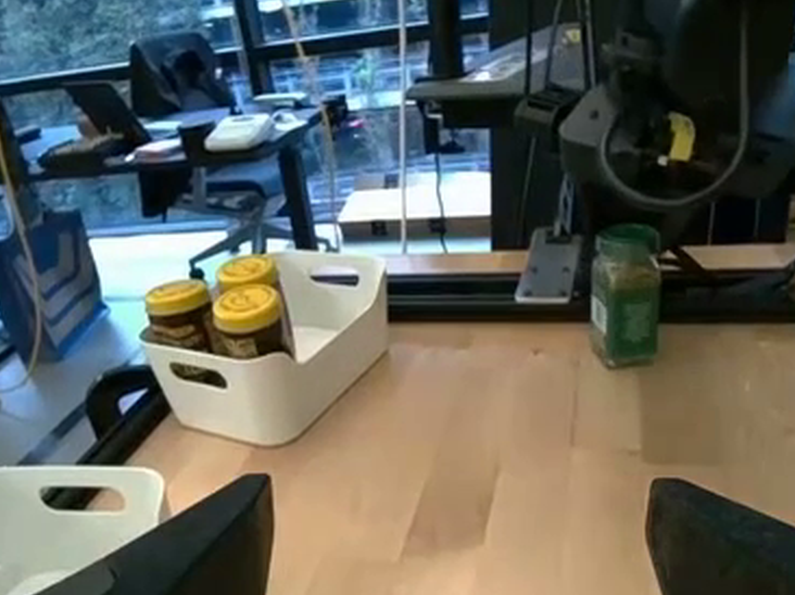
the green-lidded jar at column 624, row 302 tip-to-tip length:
110 mm
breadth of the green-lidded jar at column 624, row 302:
50 mm
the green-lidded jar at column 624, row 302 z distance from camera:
536 mm
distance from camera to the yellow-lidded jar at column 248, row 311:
496 mm
